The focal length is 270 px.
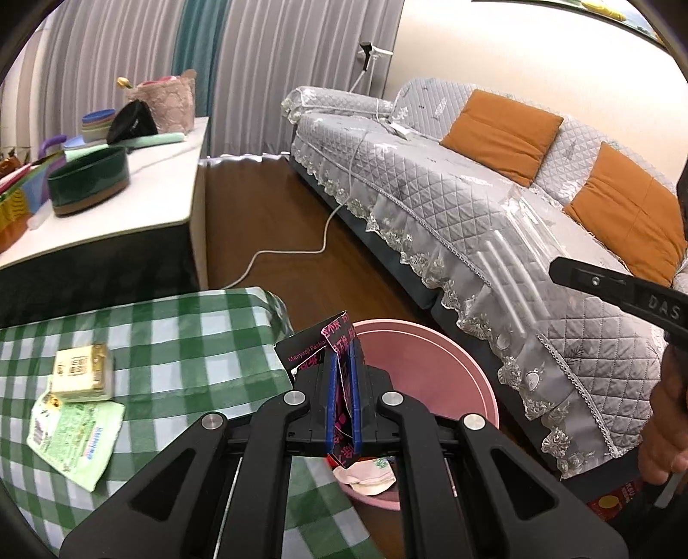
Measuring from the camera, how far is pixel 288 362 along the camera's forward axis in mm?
114

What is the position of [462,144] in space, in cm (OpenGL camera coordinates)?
(53.1, 61.1, -99.4)

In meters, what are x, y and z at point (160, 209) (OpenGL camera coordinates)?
(-0.202, 0.078, -0.231)

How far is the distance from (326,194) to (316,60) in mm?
1381

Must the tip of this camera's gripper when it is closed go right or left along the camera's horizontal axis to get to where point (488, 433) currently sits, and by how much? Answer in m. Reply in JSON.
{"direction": "right", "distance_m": 0.039}

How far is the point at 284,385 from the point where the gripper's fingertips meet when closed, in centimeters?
12.0

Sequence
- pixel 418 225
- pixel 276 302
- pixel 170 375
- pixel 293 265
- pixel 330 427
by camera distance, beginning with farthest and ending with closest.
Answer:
pixel 293 265 → pixel 418 225 → pixel 276 302 → pixel 170 375 → pixel 330 427

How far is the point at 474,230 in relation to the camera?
0.51 meters

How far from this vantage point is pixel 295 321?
676mm

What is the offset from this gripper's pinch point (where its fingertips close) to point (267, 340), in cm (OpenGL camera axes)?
(-7.8, -2.6, -12.5)

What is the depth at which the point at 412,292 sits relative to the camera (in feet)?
2.43

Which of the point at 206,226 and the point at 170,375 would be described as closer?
the point at 170,375

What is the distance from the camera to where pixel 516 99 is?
84.0cm

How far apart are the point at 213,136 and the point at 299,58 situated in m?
0.89

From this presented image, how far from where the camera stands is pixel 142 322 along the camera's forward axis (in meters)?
0.23

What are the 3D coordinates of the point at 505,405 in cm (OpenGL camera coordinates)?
(38.2, -29.7, -49.1)

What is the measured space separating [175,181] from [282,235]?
2.284ft

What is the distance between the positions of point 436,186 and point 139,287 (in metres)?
0.62

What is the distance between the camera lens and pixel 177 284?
10.35 inches

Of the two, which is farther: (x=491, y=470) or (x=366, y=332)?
(x=366, y=332)

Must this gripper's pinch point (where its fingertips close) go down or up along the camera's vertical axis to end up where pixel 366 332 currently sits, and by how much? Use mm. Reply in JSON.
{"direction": "down", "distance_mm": 34}

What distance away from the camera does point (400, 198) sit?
696 mm

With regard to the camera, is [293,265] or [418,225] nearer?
[418,225]

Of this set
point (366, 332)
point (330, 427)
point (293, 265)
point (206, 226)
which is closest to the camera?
point (330, 427)

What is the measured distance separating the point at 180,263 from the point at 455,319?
0.60 m

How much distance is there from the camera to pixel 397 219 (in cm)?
72.3

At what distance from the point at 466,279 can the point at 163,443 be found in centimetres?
59.3
